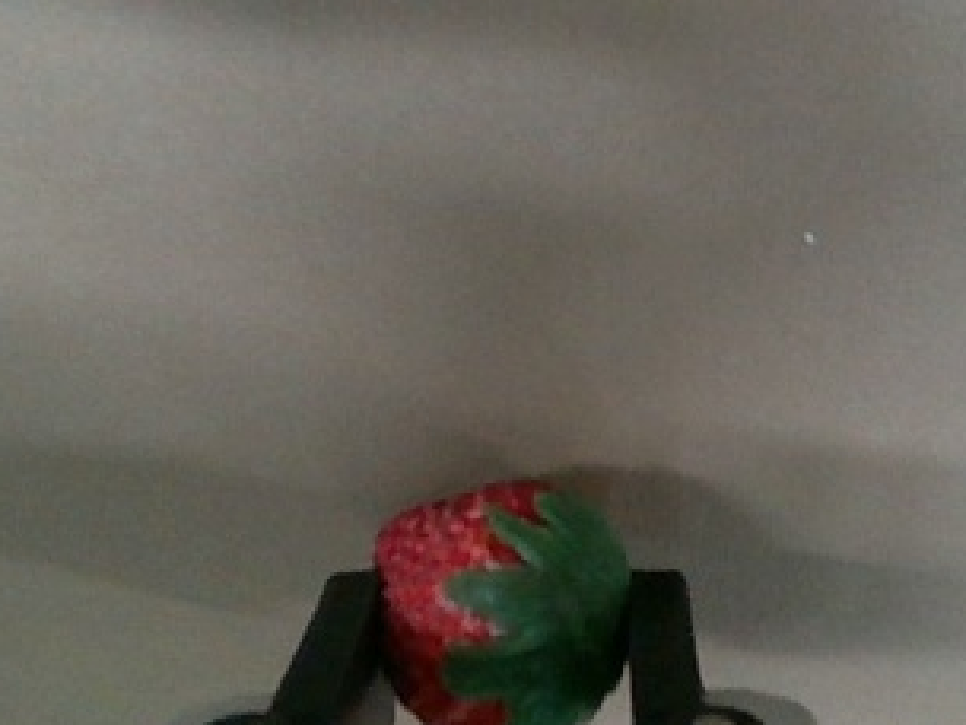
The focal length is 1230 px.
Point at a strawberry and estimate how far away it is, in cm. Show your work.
Position in the image: (506, 577)
Opposite edges: (386, 633), (620, 610)
Size in pixels = sqrt((620 - 386)**2 + (633 - 610)**2) = 235 px
Real size ~ 2.7 cm
Distance from the camera = focal length * real size / size in pixels = 1230 * 2.7 / 235 = 14.1 cm
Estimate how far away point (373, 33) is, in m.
0.139
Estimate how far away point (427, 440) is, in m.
0.159
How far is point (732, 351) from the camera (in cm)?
14.8
